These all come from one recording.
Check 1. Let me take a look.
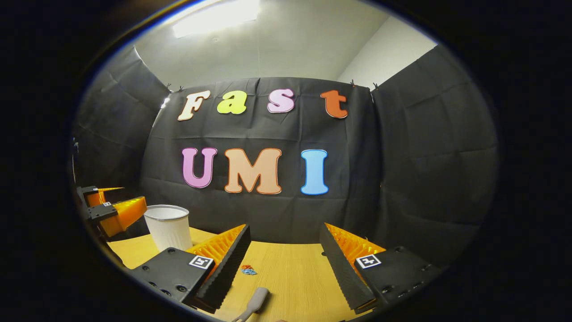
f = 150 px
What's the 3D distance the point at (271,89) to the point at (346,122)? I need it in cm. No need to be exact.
about 54 cm
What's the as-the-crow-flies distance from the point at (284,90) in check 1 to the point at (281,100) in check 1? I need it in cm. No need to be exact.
about 11 cm
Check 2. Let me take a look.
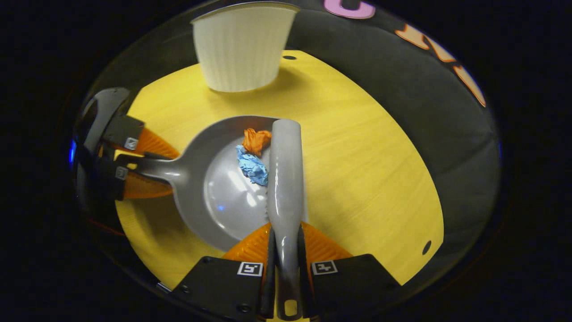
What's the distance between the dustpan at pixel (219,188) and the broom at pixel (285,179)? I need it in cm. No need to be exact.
about 9 cm
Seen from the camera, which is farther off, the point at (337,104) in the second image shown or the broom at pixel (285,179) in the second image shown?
the point at (337,104) in the second image shown
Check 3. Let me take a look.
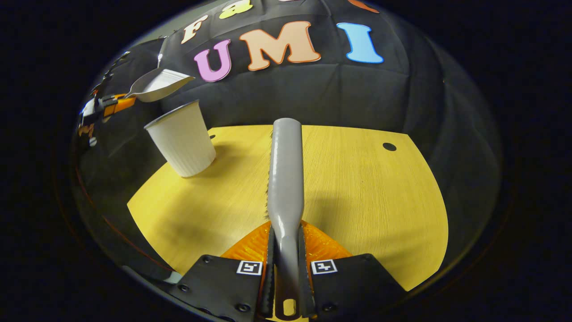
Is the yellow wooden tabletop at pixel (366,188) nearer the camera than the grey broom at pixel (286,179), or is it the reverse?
the grey broom
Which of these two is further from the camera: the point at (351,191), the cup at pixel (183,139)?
the cup at pixel (183,139)
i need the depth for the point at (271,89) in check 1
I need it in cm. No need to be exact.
about 83 cm
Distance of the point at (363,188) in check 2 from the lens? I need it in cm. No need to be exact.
about 19 cm
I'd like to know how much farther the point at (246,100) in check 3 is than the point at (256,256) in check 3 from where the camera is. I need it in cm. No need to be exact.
about 51 cm
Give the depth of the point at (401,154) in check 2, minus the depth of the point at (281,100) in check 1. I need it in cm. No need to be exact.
-60 cm
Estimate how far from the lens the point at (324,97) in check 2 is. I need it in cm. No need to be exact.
about 25 cm
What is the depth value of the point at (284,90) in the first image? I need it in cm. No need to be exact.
about 82 cm
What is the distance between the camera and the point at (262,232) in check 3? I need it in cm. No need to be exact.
about 12 cm
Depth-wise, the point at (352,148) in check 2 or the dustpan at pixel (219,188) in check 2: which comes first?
the dustpan at pixel (219,188) in check 2
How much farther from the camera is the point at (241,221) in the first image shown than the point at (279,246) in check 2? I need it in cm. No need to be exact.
68 cm
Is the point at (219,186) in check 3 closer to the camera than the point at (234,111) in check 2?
no
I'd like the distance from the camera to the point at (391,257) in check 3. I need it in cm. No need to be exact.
about 15 cm
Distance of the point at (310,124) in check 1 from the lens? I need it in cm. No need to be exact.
about 80 cm
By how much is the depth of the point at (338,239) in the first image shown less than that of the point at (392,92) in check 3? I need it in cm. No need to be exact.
24 cm
